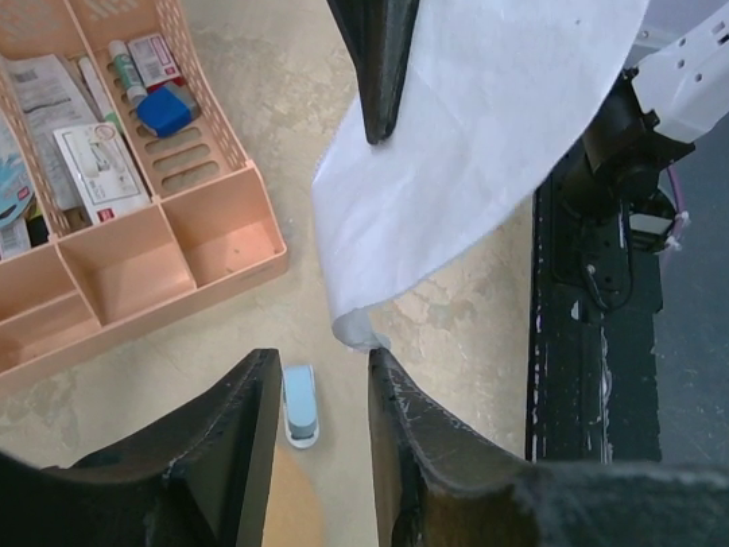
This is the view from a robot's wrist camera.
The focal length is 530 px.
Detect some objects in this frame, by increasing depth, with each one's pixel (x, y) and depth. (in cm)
light blue eraser: [299, 400]; 40.1 cm
small white tube: [131, 81]; 53.6 cm

